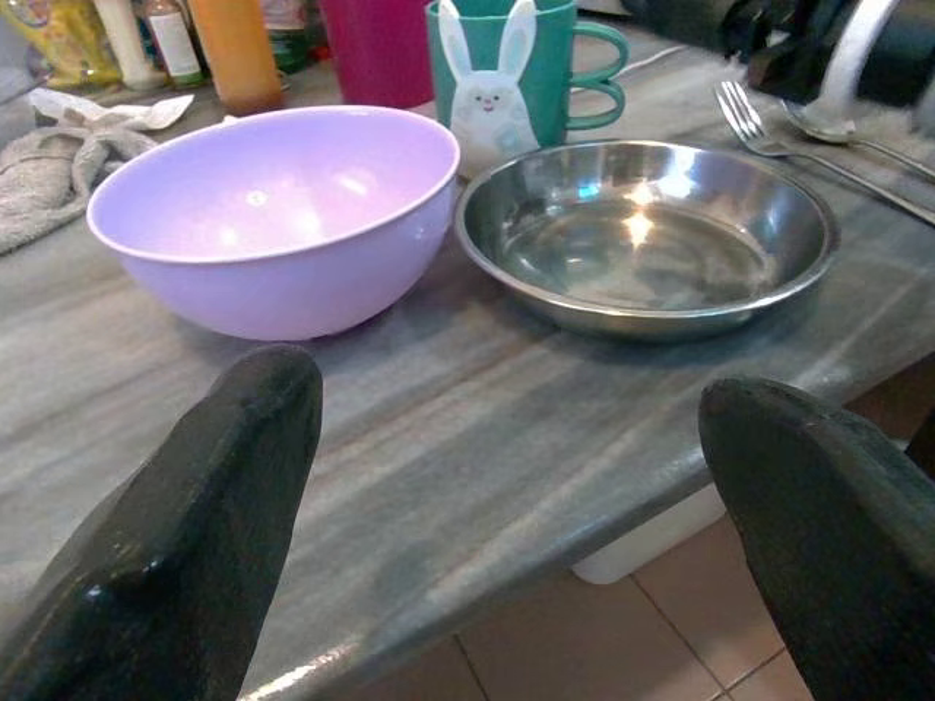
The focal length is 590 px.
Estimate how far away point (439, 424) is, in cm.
20.8
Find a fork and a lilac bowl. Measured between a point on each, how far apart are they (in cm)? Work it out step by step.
Fork: pixel (741, 116), depth ≈ 38.6 cm
Lilac bowl: pixel (278, 225), depth ≈ 28.1 cm
Offset in the image plane ≈ 28.4 cm
Depth offset = 38.6 - 28.1 = 10.5 cm
Distance = √(offset in the image plane² + depth offset²) = √(28.4² + 10.5²) = 30.3 cm
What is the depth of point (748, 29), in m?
0.269
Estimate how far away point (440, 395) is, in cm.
21.9
